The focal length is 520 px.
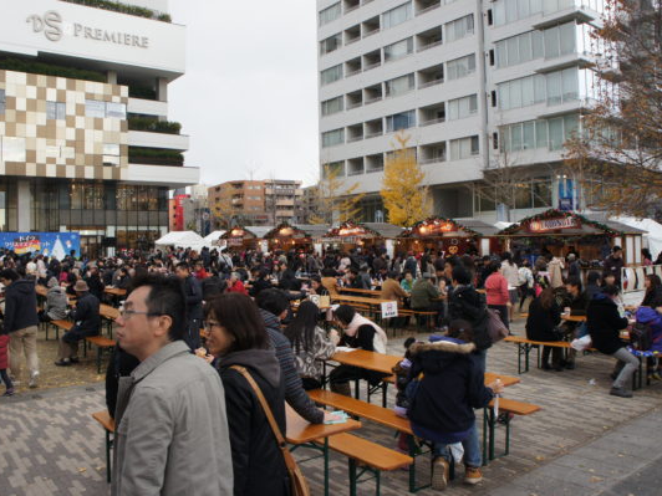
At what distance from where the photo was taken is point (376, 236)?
83.1 ft

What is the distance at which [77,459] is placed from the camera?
5.31 m

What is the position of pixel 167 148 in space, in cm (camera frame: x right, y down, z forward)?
(-1572, -956, 4945)

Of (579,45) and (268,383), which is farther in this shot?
(579,45)

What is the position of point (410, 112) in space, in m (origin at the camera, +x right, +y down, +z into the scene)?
(6.68, -11.49, 44.06)

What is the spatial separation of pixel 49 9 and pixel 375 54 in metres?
28.2

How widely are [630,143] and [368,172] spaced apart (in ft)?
111

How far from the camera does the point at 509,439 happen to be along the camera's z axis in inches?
225

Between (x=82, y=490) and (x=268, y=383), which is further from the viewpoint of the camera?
(x=82, y=490)

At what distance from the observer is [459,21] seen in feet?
133

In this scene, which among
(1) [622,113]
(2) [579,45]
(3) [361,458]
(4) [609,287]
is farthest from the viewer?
(2) [579,45]

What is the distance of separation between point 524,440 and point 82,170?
45588 mm

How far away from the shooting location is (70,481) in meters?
4.79

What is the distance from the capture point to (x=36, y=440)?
581cm

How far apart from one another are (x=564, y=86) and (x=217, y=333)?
1455 inches

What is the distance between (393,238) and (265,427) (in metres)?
23.4

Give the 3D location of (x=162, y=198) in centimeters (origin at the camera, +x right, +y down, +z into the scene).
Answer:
(-1678, -495, 5121)

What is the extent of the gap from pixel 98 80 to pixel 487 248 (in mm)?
39277

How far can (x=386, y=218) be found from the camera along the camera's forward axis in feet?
152

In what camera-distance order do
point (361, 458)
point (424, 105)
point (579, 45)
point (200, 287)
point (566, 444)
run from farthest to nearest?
point (424, 105), point (579, 45), point (200, 287), point (566, 444), point (361, 458)

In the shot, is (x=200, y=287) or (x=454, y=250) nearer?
(x=200, y=287)

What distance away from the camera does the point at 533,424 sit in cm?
630

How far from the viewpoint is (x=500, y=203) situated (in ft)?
121
